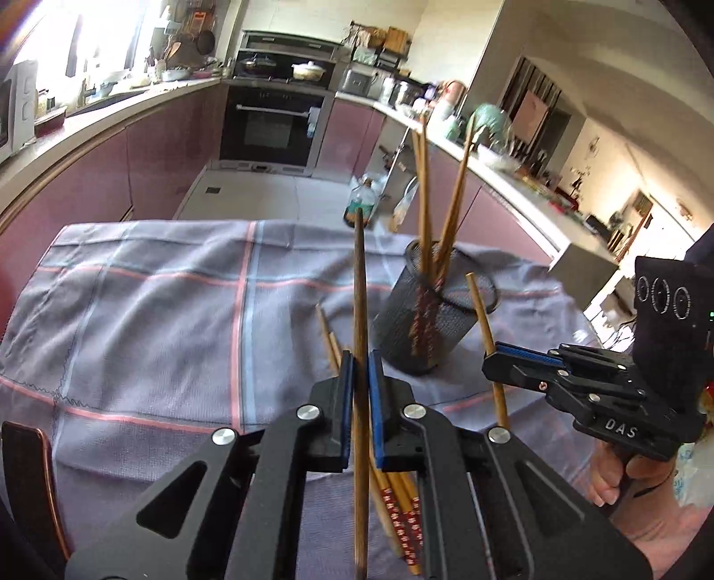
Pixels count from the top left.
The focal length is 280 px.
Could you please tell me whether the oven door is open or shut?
The oven door is shut.
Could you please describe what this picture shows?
A gripper holds a wooden chopstick upright above a checked cloth with more chopsticks and a tilted mesh holder on it, while a hand works a second gripper at the right and a kitchen is visible behind.
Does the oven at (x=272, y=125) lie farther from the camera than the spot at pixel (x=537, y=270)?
Yes.
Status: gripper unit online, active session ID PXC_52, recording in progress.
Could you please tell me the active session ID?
The active session ID is PXC_52.
